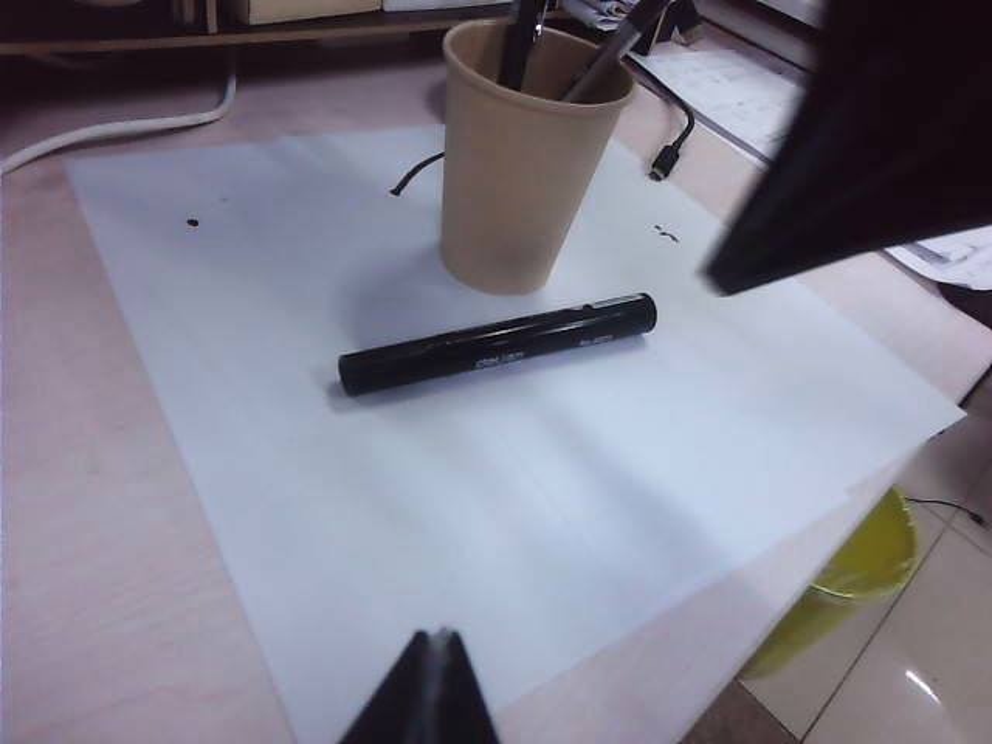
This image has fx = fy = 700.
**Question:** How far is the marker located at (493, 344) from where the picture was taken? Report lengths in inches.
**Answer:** Approx. 10.5 inches.

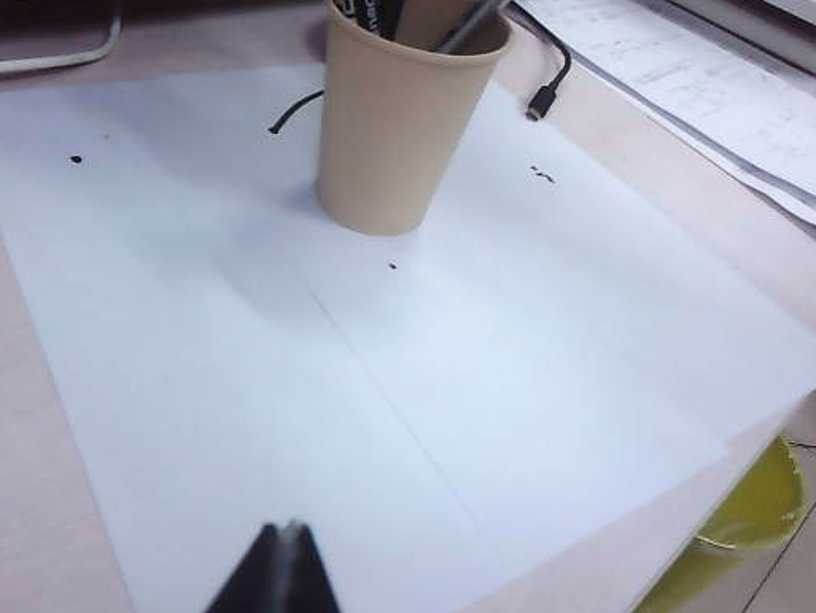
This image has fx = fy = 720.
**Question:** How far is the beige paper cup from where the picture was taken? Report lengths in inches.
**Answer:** Approx. 10.6 inches.

